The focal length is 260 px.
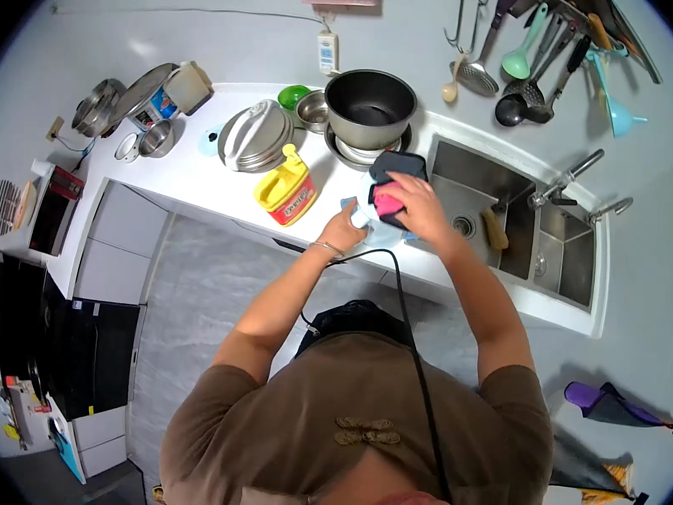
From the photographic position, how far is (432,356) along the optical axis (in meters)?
1.257

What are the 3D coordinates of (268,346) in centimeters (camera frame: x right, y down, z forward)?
(-11.0, 14.9, 38.5)

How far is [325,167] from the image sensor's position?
77.6 centimetres

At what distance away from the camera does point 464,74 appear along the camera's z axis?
1.674 ft

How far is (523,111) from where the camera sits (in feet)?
1.584

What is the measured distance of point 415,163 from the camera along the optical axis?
49.6cm

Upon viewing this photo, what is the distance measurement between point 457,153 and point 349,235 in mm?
793

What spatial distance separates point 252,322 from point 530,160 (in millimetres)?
958

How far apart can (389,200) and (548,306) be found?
64.7 centimetres

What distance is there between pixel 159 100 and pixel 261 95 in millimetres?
477

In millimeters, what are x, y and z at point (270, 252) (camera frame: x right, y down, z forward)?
(-389, 1, 1486)

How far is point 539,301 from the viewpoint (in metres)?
0.621

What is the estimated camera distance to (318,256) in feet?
1.494

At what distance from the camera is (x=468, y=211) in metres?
0.945

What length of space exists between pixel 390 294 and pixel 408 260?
91.8cm

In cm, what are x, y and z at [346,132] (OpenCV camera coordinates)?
(2.3, -31.1, 62.1)

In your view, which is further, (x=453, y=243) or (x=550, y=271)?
(x=550, y=271)

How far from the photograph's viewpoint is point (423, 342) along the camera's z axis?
4.226 feet

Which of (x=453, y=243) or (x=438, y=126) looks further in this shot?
(x=438, y=126)

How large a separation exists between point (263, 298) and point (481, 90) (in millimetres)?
807
